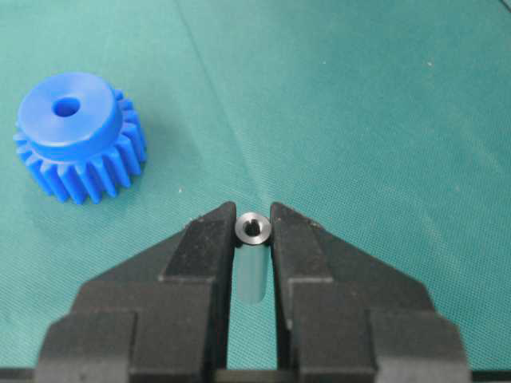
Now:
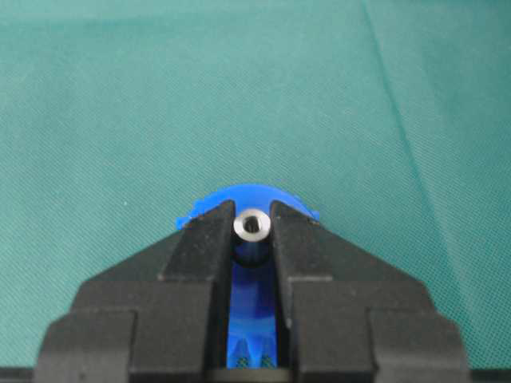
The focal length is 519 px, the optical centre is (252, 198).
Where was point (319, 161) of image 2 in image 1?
[136, 72]
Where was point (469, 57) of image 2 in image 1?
out of view
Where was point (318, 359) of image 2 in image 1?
on the gripper
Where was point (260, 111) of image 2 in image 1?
[93, 48]
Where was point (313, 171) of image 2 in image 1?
[132, 79]
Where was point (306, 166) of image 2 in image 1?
[127, 76]
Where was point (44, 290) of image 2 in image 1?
out of view
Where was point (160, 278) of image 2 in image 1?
on the gripper
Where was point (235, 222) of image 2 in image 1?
moved
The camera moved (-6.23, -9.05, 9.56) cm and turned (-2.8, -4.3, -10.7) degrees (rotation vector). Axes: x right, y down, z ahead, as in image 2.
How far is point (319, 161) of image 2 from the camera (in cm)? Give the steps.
In image 1: (136, 72)
Lens distortion: small
Without the rotation = (136, 72) rotated by (2.8, 4.3, 10.7) degrees = (202, 31)
Disparity in y = 31 - 161 = -130 px
Pixels from centre = 31 - 198 = -167 px
Depth = (focal length * move down - pixels from centre * move ahead) / disparity = (519 * (-9.05) - (-167) * 9.56) / (-130) = (-4696.95 - (-1596.52)) / (-130) = -3100.43 / (-130) = 23.8 cm
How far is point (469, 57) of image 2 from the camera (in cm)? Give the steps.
In image 1: out of view, so can't triangulate
Depth: about 26.9 cm
